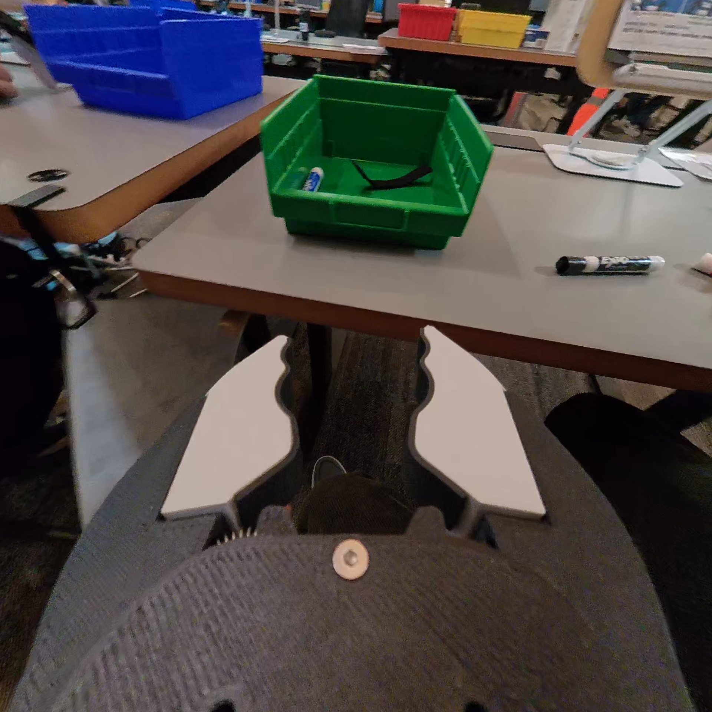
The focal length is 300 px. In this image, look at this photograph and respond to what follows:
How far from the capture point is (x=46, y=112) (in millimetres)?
439

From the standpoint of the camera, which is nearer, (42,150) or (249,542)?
(249,542)

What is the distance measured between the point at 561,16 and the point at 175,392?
88.83 inches

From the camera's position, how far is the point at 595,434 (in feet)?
1.163

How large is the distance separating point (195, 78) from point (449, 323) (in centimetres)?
53.5

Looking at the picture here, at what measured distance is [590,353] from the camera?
262 mm

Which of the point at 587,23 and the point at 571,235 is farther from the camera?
the point at 587,23

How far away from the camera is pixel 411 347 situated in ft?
3.965

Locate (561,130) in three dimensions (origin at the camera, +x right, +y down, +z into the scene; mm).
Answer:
(1234, -1354, 1795)

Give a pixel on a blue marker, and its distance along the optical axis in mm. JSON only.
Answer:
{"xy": [314, 179], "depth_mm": 404}

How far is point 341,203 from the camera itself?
297mm

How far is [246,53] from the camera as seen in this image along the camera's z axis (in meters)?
0.539

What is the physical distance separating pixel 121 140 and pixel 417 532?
54.5 centimetres

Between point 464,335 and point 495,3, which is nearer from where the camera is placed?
point 464,335

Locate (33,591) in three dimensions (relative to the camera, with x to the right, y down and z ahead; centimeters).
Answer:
(-71.1, 52.0, 66.0)

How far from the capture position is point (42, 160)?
0.328 meters

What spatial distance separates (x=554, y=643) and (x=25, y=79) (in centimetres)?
99.5

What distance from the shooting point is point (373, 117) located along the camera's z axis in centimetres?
47.0
